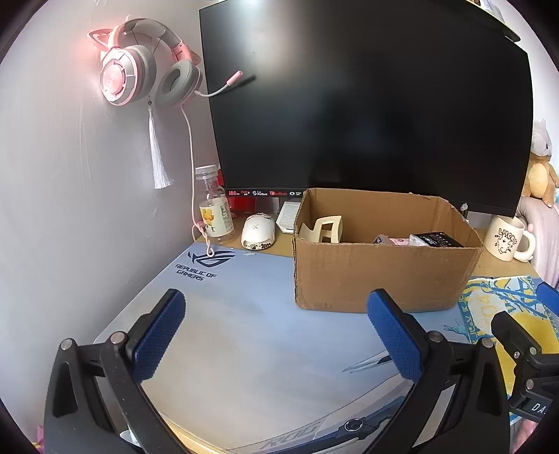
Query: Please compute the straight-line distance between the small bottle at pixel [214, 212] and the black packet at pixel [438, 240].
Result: about 35.4 centimetres
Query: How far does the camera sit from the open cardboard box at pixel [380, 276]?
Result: about 19.8 centimetres
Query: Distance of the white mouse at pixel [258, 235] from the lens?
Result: about 38.7 centimetres
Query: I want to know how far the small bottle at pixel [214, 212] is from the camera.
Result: about 38.0 centimetres
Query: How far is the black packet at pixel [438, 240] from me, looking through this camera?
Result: about 19.9 centimetres
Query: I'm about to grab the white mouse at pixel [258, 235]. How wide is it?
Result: about 6.1 centimetres
